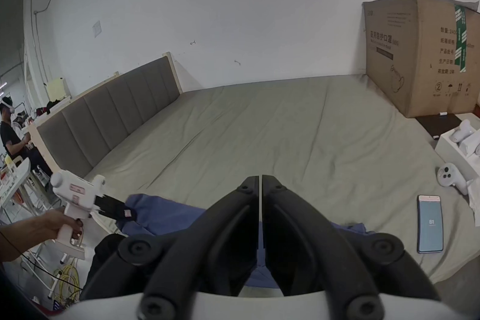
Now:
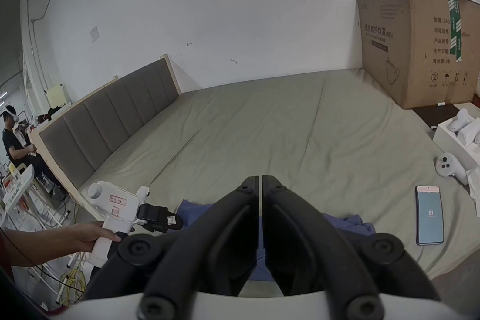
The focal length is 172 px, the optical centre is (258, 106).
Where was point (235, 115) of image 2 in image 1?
[238, 117]
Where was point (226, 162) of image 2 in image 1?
[229, 165]
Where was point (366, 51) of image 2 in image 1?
[370, 57]
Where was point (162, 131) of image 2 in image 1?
[163, 130]
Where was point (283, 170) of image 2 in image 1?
[288, 176]
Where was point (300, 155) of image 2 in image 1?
[304, 161]
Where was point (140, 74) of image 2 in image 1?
[142, 71]
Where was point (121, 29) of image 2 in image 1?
[124, 25]
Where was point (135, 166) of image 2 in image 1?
[134, 165]
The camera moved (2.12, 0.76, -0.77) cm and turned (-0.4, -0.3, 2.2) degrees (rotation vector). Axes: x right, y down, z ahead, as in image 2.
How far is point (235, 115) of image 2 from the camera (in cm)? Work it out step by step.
Match in image 1: (238, 117)
Lens distortion: small
Corrected for the turn = (238, 117) rotated by (0.4, 0.3, -2.2) degrees = (239, 117)
Parallax in x = 239 - 235 = 4 px, too small to triangulate
Estimated depth ≈ 82.0 cm
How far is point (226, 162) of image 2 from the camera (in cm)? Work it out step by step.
Match in image 1: (229, 165)
Lens distortion: small
Corrected for the turn = (229, 165) rotated by (0.4, 0.3, -2.2) degrees = (232, 165)
Parallax in x = 232 - 226 = 6 px, too small to triangulate
Estimated depth ≈ 54.3 cm
